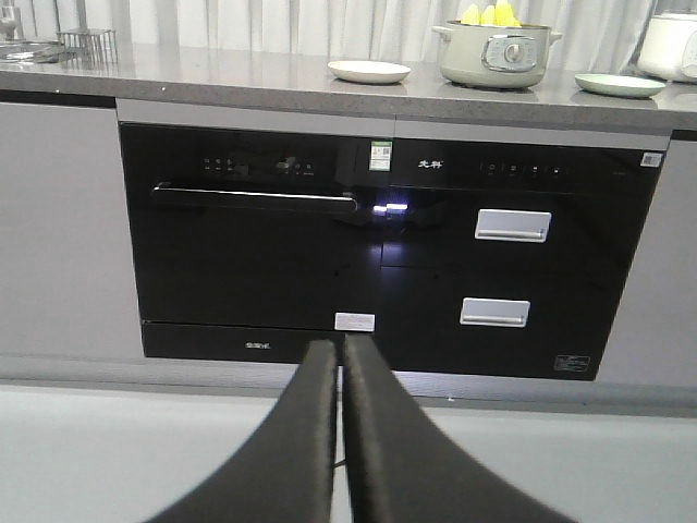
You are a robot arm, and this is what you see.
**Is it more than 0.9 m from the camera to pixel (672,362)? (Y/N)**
Y.

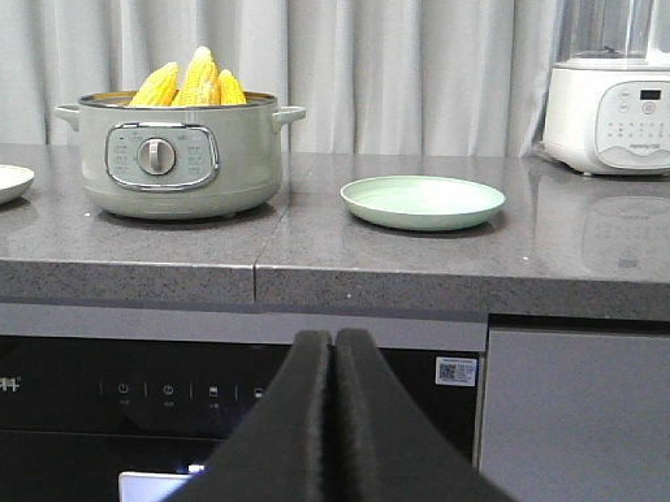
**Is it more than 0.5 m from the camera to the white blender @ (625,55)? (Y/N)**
Y.

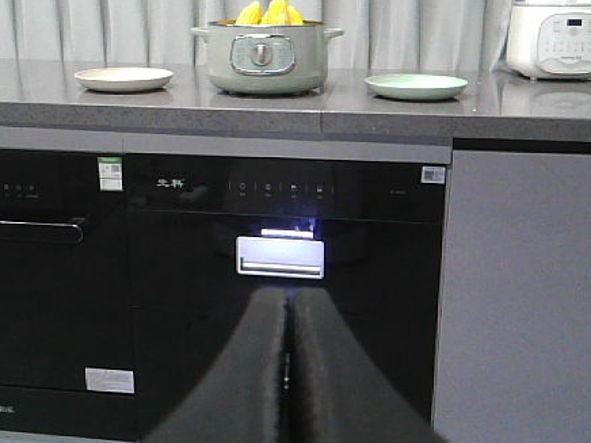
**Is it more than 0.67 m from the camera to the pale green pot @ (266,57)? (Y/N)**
Y.

